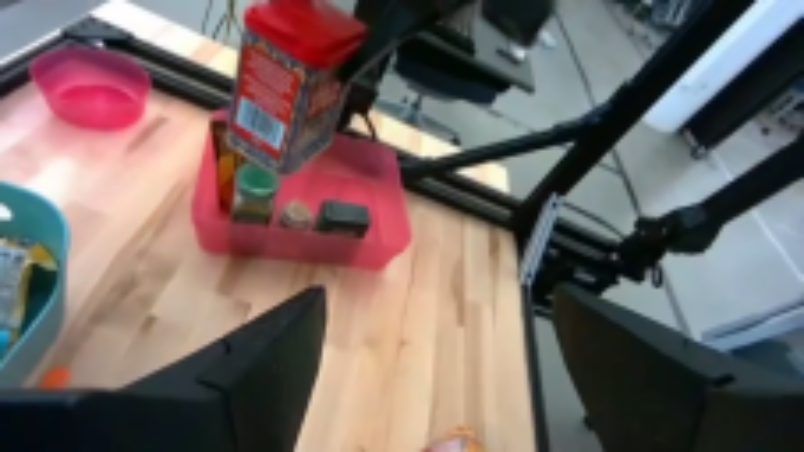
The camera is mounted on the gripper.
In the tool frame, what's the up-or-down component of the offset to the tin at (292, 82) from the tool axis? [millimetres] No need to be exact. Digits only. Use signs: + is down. -56
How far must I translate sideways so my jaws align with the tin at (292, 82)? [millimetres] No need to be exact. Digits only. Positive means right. -67
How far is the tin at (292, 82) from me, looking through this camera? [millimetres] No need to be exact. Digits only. 202
